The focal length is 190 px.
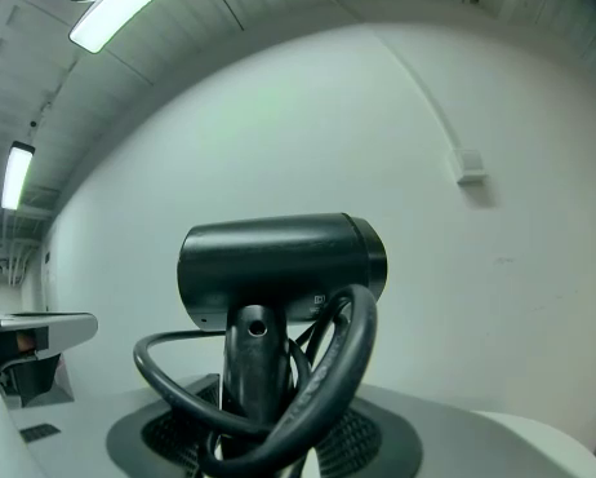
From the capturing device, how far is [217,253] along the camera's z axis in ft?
0.32

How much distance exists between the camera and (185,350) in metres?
0.56

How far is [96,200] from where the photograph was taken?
0.90m

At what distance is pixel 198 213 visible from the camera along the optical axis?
66.0 cm

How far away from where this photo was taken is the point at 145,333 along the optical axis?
619 mm

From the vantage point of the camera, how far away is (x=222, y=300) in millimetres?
94

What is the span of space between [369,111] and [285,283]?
2.252ft

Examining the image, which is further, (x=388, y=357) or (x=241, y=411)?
(x=388, y=357)

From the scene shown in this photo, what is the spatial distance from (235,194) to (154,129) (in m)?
0.75

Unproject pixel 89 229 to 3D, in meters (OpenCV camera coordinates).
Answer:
(-1.363, -0.137, 0.866)

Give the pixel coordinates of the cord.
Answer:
[342, 370]

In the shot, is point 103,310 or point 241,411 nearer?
point 241,411

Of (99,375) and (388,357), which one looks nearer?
(388,357)

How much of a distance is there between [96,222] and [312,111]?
4.463ft

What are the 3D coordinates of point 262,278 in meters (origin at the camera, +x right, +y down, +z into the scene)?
(-0.018, 0.020, 0.097)

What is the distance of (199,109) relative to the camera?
77.3 cm

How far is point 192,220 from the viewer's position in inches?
26.00

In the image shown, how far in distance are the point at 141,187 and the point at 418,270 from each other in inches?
45.97
